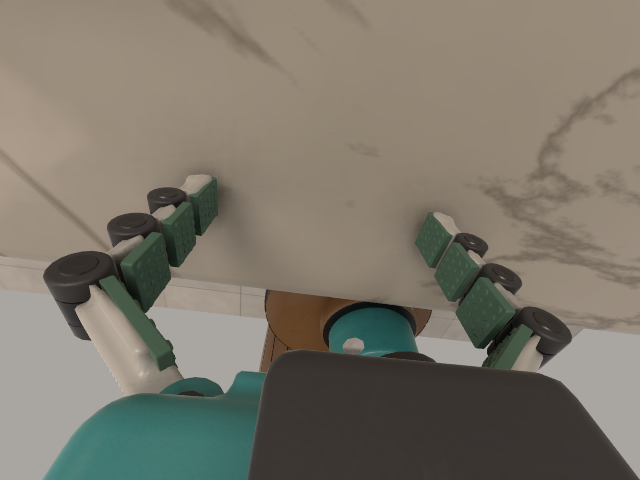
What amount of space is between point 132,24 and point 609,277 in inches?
12.61

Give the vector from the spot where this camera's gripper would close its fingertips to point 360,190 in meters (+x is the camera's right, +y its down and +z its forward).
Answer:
(0.021, -0.013, 0.003)

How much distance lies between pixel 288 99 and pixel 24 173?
153 mm

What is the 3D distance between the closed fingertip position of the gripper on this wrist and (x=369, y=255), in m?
0.050

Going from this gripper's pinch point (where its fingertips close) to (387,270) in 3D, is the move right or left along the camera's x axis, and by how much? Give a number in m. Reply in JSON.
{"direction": "right", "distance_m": 0.046}

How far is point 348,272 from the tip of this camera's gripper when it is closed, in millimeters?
57

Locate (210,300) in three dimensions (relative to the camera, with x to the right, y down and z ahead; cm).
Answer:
(-66.2, 36.6, 159.0)

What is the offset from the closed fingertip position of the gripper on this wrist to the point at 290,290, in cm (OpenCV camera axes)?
(-2.4, 5.4, 5.0)

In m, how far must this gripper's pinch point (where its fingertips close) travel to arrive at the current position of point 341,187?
0.018

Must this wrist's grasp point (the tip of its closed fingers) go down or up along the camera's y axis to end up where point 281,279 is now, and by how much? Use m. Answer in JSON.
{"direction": "down", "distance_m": 0.044}

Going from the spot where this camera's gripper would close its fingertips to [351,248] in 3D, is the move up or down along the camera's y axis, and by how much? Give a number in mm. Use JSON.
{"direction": "down", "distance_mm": 21}

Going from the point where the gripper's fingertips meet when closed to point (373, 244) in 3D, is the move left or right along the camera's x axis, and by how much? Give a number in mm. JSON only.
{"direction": "right", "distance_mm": 33}

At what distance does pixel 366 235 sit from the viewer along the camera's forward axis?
0.554 ft

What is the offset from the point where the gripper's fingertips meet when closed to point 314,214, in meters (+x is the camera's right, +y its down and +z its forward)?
(-0.005, 0.000, 0.011)

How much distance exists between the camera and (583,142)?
137 mm

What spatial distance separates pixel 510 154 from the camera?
0.141 metres

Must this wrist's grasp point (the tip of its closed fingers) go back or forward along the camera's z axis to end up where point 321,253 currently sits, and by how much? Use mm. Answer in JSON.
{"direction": "forward", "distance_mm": 28}

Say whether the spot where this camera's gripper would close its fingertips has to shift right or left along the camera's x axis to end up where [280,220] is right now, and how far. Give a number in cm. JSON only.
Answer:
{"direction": "left", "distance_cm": 2.6}

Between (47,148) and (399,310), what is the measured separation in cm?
50.1

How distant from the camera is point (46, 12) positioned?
0.354ft
